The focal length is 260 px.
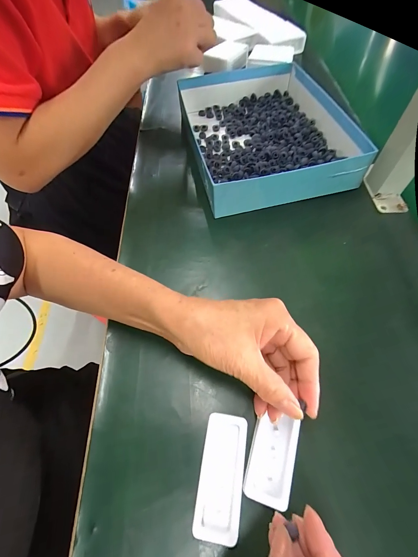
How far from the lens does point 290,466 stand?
0.219 m

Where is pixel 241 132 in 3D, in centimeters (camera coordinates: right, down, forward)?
(5.7, -25.9, 45.9)

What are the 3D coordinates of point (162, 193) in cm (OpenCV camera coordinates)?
(-8.0, -14.5, 44.5)

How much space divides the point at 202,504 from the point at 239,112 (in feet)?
1.866

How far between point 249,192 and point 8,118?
29.3 centimetres

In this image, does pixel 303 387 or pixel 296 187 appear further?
pixel 296 187

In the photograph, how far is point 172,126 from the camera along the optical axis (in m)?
0.502

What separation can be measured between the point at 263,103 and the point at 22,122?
1.326 feet

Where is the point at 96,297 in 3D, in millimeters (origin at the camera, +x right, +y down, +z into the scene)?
(-112, 18, 257)

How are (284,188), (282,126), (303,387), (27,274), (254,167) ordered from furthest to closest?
(282,126) → (254,167) → (284,188) → (27,274) → (303,387)

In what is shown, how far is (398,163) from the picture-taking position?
32.7 centimetres

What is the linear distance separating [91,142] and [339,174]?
1.130 ft

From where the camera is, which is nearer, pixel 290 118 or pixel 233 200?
pixel 233 200

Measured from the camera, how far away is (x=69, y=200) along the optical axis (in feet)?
1.606

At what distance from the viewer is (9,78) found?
29.0 cm

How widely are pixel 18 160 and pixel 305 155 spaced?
40.2 centimetres

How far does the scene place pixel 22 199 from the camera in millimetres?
475

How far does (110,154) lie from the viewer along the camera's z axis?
0.482 metres

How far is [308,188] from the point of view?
1.160 ft

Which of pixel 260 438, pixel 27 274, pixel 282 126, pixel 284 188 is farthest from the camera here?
pixel 282 126

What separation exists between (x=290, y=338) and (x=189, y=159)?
353 mm

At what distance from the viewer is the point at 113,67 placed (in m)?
0.313

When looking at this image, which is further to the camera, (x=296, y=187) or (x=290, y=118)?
(x=290, y=118)
